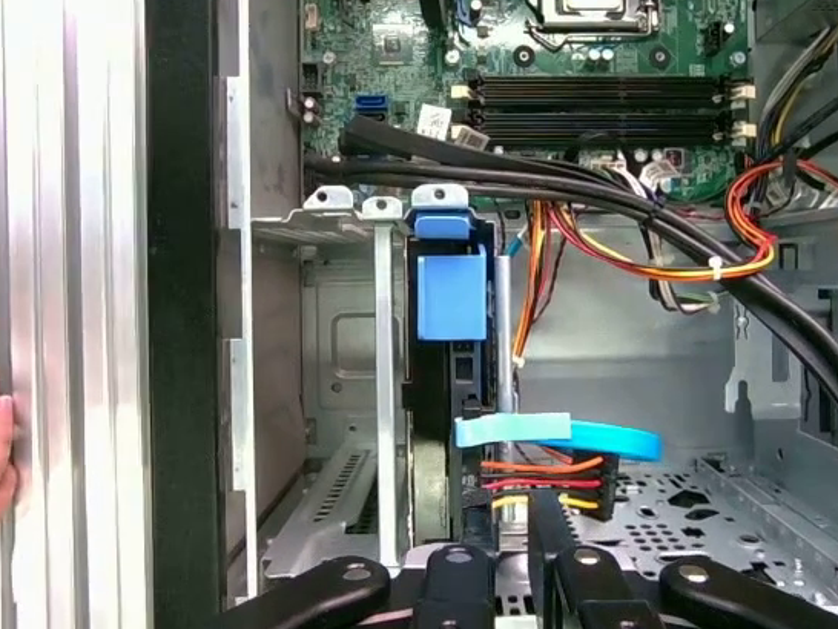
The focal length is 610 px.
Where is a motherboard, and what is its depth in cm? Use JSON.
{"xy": [554, 29], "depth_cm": 32.8}
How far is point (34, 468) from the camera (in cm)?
33.7
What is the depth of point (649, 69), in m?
0.331
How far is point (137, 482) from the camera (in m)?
0.340
